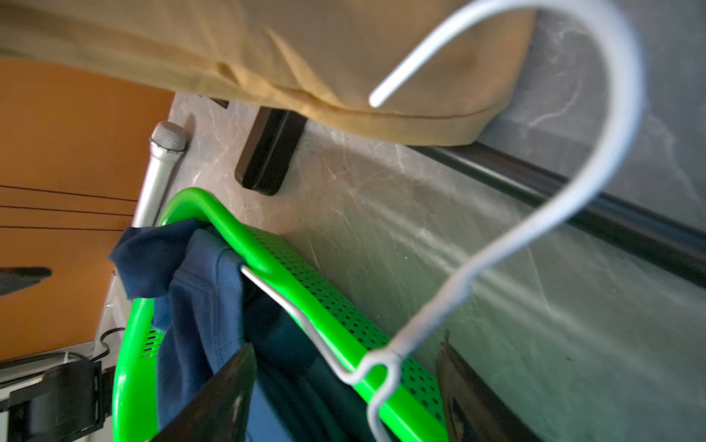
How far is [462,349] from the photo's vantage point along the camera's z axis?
0.170 meters

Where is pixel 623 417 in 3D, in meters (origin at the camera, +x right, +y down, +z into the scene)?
(0.143, 0.097, 0.127)

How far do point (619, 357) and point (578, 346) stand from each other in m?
0.016

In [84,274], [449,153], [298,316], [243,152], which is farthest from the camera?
[84,274]

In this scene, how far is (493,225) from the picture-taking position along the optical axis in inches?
6.52

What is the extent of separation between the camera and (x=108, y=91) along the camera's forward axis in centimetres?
44.5

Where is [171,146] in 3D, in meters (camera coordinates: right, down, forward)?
(-0.281, -0.105, 0.400)

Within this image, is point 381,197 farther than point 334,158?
No

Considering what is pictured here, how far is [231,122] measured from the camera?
14.00 inches

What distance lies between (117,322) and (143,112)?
429 mm

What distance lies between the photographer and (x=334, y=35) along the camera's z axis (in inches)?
2.69

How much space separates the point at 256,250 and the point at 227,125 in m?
0.278

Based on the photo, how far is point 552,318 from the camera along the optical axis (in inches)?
5.72

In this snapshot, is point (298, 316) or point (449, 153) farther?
point (449, 153)

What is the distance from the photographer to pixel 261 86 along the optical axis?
0.065 meters

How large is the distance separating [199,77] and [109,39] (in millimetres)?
16

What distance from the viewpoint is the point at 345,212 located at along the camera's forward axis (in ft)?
0.764
